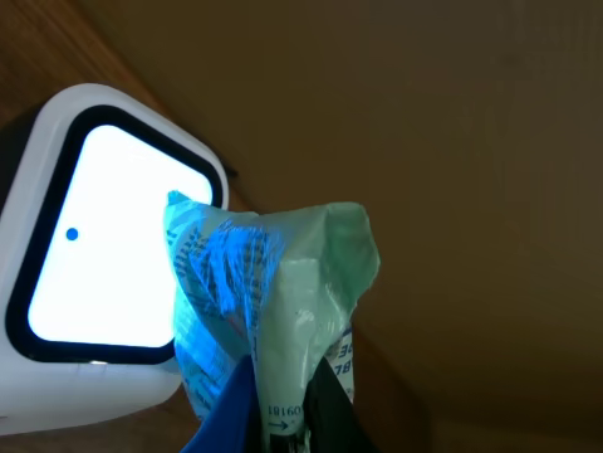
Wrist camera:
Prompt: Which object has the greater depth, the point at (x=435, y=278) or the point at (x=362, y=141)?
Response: point at (x=435, y=278)

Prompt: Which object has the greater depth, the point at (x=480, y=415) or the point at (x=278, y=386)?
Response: point at (x=480, y=415)

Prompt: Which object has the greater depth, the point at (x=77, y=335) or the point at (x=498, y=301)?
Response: point at (x=498, y=301)

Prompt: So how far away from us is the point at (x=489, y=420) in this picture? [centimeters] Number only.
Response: 69

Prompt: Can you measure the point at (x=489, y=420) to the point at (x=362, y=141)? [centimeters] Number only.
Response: 63

